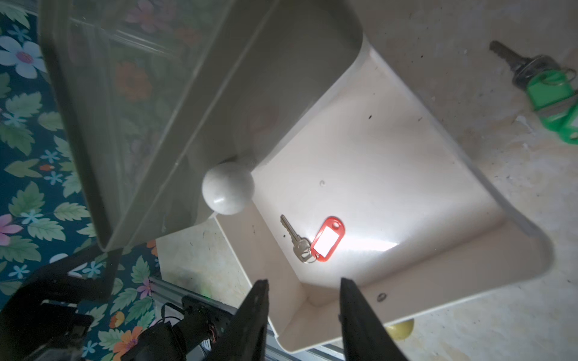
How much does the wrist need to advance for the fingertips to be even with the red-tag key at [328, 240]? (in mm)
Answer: roughly 91mm
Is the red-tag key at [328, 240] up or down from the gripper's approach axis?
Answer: down
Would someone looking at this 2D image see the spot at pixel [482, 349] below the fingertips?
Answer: yes
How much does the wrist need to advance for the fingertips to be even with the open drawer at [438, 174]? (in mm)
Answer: roughly 72mm
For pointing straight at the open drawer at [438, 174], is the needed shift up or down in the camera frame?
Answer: up
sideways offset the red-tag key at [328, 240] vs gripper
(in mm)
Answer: right by 29mm
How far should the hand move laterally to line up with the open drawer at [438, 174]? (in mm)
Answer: right by 103mm
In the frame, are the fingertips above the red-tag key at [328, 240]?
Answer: no
